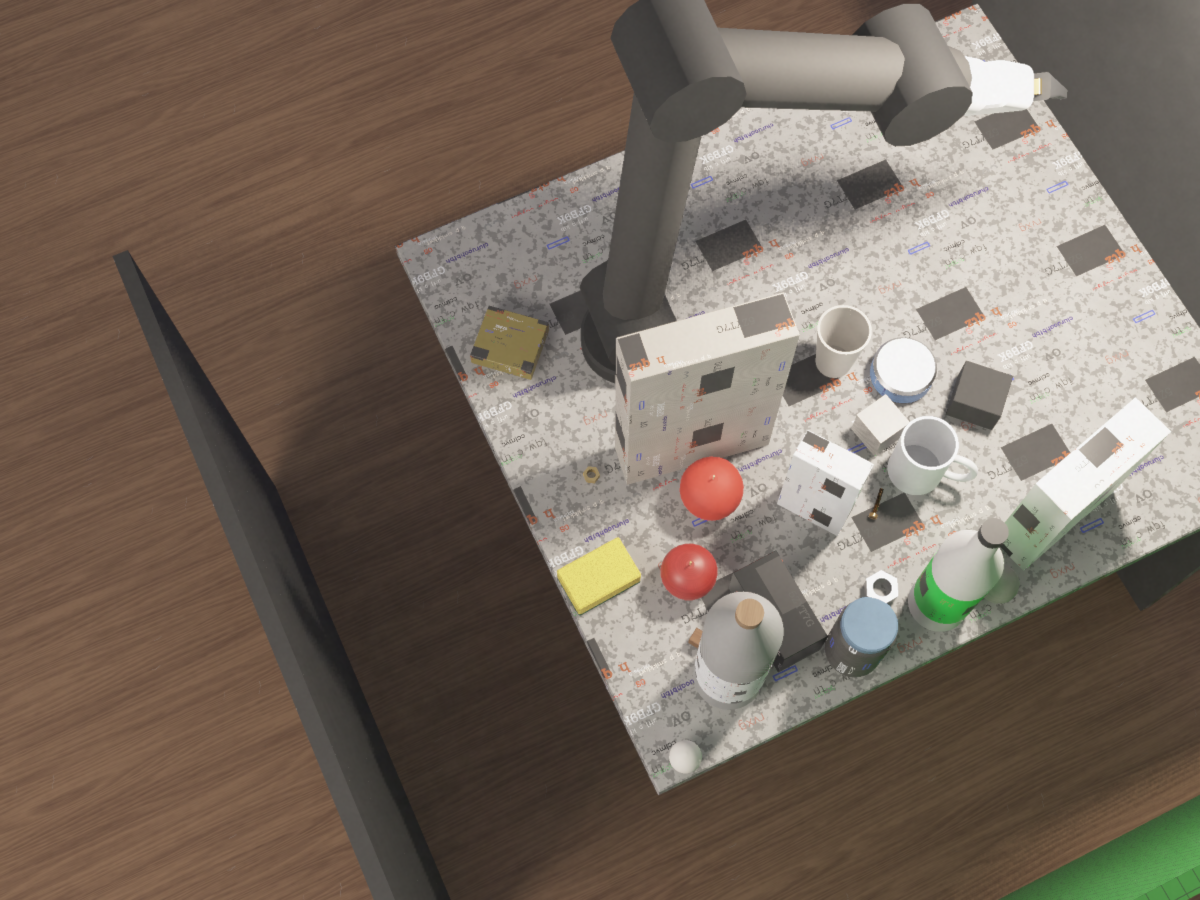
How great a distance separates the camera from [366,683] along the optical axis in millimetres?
2540

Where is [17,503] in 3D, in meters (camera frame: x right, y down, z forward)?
(-1.033, 0.095, 2.658)

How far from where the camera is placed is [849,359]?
1950 millimetres

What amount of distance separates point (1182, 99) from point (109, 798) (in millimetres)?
1938

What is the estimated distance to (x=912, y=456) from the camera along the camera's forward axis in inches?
77.88

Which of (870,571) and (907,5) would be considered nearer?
(907,5)

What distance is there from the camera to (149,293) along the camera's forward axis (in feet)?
6.147

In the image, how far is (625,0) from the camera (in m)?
3.033

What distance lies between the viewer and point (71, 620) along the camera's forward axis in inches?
101.64

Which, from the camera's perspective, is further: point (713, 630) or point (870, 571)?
point (870, 571)

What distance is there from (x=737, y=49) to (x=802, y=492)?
620 millimetres

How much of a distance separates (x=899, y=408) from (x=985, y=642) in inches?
28.41

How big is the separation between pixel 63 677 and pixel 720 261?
1.341 meters

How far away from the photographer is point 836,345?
6.674 ft

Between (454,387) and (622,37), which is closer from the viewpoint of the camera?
(622,37)

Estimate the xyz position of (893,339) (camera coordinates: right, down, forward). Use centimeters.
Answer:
(39.3, -14.8, 200.7)

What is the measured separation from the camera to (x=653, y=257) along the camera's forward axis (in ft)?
5.737
